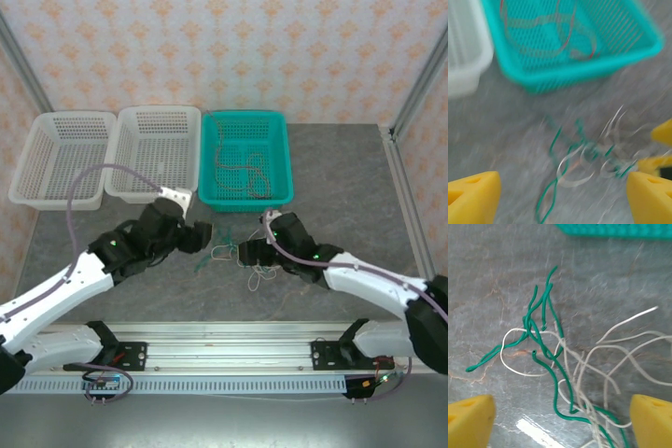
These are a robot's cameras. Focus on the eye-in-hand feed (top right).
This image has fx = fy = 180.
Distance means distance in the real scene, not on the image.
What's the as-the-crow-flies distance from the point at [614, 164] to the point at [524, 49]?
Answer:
~0.277m
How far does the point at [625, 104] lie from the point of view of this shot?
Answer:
~0.364m
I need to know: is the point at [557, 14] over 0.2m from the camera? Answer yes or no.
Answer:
yes
